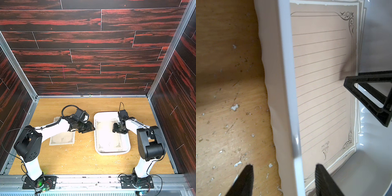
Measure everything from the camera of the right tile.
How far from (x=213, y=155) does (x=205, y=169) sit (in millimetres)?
14

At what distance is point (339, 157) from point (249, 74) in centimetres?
23.5

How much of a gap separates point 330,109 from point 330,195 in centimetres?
16.7

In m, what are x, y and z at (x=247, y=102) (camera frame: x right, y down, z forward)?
(-0.050, 0.005, 0.145)

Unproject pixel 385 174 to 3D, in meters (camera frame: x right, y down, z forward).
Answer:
(0.170, 0.135, 0.286)

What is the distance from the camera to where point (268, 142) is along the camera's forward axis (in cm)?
17.4

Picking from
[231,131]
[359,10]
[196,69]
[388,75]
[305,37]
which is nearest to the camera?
[196,69]

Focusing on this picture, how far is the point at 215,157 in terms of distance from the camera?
0.134 meters

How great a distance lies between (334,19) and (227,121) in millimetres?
187

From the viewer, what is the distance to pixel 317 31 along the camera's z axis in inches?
7.15

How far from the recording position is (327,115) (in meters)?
0.232

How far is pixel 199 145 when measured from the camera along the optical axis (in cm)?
12.2

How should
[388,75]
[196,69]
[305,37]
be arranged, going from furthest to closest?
[388,75] > [305,37] > [196,69]

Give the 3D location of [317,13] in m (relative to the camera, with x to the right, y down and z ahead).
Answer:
(0.029, -0.101, 0.175)

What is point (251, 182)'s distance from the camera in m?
0.085

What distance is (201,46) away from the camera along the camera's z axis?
109 millimetres

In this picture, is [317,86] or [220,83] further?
[317,86]

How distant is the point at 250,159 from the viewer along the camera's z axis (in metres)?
0.160

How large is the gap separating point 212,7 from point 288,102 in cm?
10.1

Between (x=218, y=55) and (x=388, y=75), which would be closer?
(x=218, y=55)

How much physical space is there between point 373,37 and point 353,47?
0.037 m

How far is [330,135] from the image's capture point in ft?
0.813
